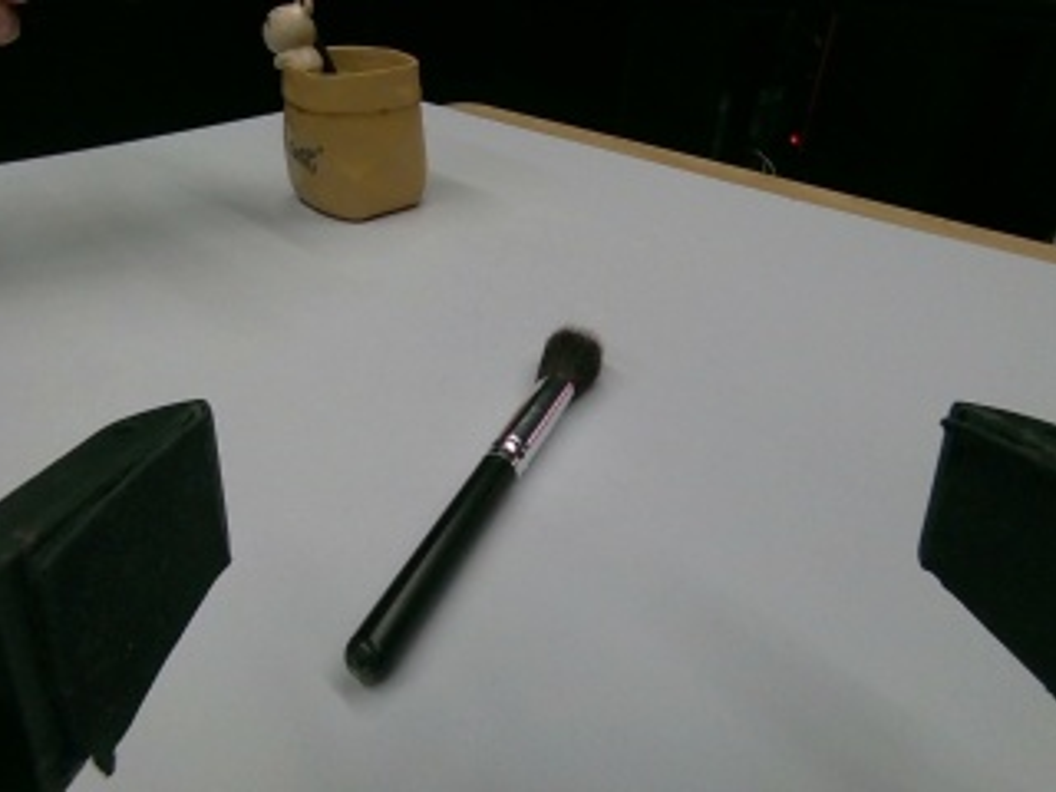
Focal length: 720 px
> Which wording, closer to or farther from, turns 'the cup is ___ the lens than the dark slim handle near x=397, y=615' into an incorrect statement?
closer to
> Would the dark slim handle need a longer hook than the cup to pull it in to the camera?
no
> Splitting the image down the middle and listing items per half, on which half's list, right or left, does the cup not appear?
right
